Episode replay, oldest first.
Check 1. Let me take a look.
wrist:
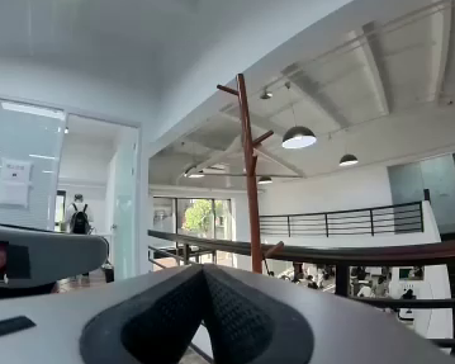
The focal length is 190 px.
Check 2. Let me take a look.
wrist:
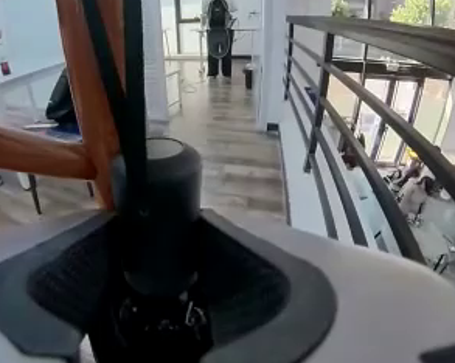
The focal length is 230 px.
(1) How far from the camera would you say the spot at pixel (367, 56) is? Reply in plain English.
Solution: Roughly 4.59m from the viewpoint.
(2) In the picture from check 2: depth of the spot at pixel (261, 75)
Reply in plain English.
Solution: Somewhere near 1.96m.
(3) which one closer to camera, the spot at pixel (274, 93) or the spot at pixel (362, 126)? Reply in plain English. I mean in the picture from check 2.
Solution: The spot at pixel (274, 93) is the nearer one.
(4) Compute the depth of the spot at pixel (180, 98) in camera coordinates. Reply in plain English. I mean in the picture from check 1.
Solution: The depth is 2.02m.
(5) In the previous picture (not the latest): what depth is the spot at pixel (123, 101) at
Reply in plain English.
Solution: 2.22m.
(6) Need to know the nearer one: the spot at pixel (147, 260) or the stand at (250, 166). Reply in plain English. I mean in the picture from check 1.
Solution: Closer: the stand at (250, 166)
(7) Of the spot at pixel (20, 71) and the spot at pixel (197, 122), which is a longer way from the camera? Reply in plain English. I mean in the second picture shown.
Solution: The spot at pixel (197, 122) sits farther back.
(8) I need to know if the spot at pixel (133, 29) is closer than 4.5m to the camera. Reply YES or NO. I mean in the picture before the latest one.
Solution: YES
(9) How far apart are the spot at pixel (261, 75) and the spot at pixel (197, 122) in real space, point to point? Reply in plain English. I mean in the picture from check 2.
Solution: Around 0.82m, point to point.
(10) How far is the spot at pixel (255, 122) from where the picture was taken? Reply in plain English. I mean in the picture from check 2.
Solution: Maybe 2.37m.
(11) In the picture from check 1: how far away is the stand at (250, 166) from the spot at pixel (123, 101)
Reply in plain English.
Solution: Estimated: 2.39m.
